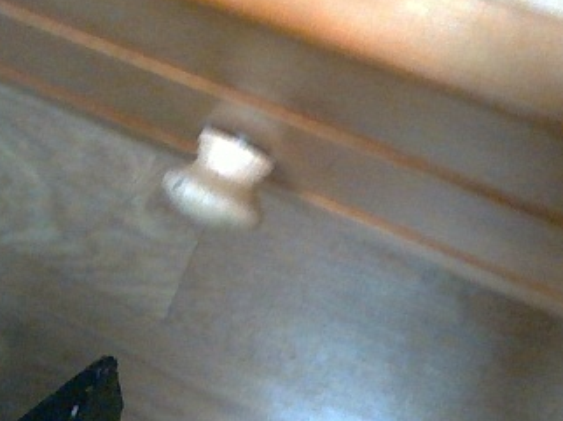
1. Would the gripper's fingertips be past the round knob at (x=217, y=179) after a 9 cm push forward? Return JSON.
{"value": true}
2. As seen in the frame, on which horizontal side of the fingertips is the round knob at (x=217, y=179)? Return JSON.
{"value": "left"}
